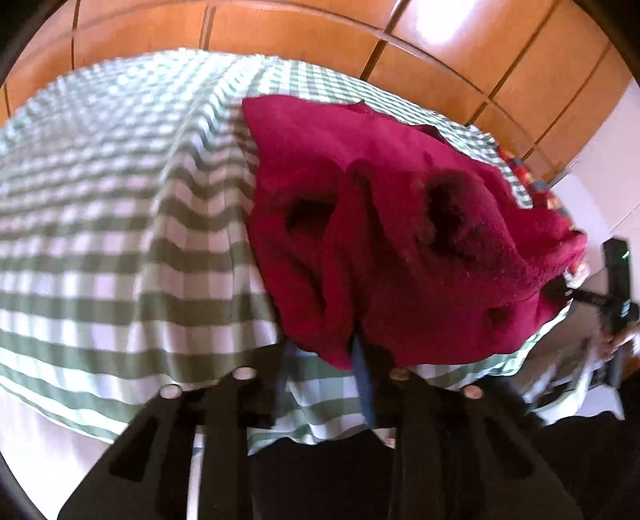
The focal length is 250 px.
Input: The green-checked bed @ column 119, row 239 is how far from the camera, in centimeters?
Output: 11.8 centimeters, roughly.
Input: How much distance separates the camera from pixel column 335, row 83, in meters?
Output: About 0.346 meters from the camera.
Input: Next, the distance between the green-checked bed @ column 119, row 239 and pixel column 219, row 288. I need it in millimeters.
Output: ~78 millimeters
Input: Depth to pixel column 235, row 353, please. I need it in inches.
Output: About 4.6 inches from the camera.
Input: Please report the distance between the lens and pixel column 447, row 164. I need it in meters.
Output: About 0.262 meters from the camera.
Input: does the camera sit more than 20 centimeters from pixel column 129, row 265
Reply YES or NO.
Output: NO
